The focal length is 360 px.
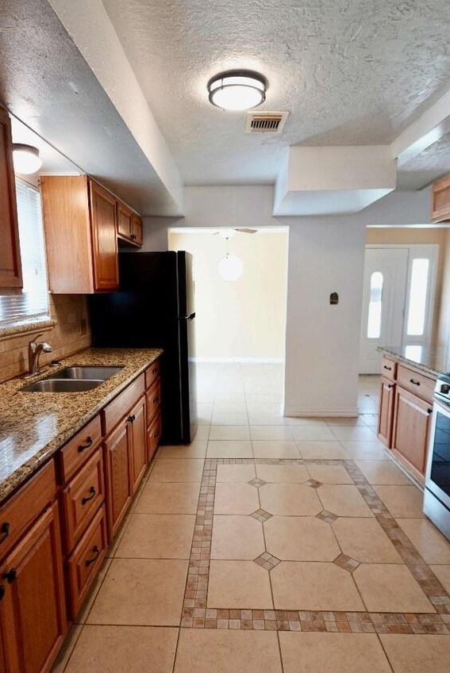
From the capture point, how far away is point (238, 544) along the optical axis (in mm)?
2055

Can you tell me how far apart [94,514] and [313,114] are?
2626mm

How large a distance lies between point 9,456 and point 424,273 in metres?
6.17

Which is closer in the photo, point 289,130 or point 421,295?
point 289,130

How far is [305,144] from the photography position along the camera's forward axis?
280 centimetres

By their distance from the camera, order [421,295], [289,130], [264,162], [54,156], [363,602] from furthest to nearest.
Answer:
[421,295] > [264,162] > [289,130] > [54,156] > [363,602]

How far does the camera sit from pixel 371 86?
2.04 meters

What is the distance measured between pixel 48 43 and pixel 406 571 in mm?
2713

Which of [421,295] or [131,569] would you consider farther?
[421,295]

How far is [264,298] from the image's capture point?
661 cm

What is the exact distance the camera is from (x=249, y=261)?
21.3 ft

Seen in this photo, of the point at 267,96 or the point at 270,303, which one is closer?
the point at 267,96

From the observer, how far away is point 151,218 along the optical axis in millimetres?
3902

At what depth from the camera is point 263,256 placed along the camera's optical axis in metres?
6.49

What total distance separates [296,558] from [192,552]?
0.58 metres

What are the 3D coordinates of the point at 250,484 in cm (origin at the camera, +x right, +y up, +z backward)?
(19, -112, -270)

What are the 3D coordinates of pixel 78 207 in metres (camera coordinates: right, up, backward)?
(-0.98, 0.85, -2.41)

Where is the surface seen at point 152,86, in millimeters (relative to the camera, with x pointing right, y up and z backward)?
(-389, 1341, -1982)

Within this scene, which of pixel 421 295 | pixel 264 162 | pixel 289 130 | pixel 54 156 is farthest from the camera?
pixel 421 295

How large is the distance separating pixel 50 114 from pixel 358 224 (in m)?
3.19

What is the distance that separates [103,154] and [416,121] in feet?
6.67

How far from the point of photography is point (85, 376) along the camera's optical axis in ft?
8.24

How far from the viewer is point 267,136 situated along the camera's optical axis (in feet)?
8.64
